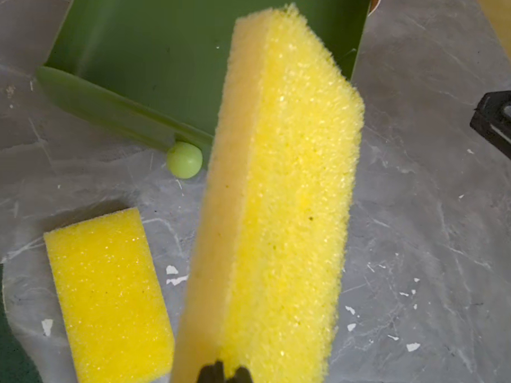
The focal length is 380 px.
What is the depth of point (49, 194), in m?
0.293
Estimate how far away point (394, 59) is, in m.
0.482
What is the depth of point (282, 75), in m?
0.110
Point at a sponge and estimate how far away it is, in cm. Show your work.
Location: (119, 330)
Opposite edges: (64, 321), (162, 297)
Size in pixels = sqrt((162 - 64)^2 + (321 - 297)^2) = 101 px
True size: about 6.7 cm
Depth = focal length * true size / size in pixels = 380 * 6.7 / 101 = 25.2 cm
